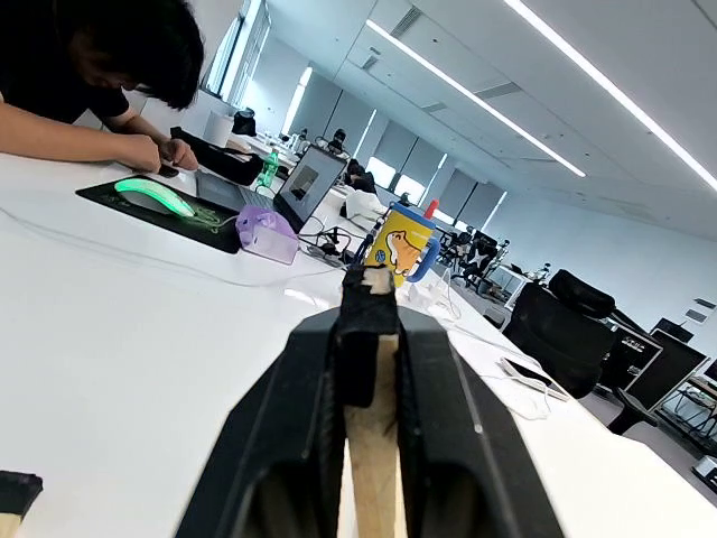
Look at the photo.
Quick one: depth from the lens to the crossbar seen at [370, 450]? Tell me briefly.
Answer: About 8.2 cm.
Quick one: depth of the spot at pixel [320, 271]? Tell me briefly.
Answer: About 74.3 cm.
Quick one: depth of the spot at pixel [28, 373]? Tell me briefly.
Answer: About 22.3 cm.
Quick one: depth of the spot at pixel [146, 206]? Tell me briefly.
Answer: About 57.9 cm.
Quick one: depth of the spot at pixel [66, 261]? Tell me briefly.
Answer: About 34.8 cm.
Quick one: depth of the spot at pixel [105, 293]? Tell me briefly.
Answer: About 33.4 cm.
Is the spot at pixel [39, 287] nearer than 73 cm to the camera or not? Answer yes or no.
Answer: Yes
